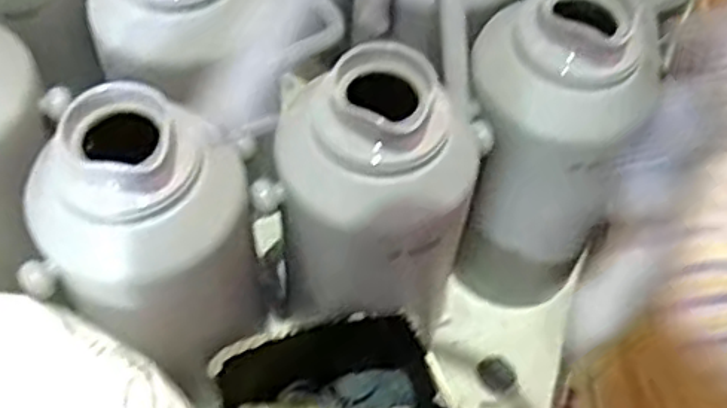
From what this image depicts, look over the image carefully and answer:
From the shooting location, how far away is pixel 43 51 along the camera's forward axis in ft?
2.545

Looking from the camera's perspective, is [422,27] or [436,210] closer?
[436,210]

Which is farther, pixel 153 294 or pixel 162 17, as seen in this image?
pixel 162 17

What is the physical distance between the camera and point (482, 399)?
32.66 inches

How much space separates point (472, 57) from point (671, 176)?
0.411 meters

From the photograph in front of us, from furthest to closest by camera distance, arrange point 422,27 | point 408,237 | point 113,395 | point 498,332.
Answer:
point 498,332 > point 422,27 > point 408,237 > point 113,395

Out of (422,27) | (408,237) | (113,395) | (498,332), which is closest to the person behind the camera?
(113,395)

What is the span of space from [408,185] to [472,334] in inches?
14.30

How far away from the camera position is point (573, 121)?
0.632m

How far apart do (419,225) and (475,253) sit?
22.9 centimetres

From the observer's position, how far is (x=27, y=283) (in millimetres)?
597

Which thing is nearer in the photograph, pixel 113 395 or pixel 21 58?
pixel 113 395

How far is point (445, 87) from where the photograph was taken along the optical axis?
2.278 feet

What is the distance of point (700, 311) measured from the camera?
0.986ft

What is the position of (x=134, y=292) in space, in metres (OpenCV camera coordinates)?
(-0.162, 0.062, 0.590)

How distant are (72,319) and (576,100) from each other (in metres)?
0.405

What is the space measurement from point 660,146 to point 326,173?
0.335 metres

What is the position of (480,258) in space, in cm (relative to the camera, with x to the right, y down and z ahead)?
(11.6, 5.4, 82.3)

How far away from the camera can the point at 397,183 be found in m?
0.591

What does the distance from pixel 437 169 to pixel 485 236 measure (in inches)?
8.06

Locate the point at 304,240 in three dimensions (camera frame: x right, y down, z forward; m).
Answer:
(-0.047, 0.029, 0.665)

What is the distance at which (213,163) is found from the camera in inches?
23.47

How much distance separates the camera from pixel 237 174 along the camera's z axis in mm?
619
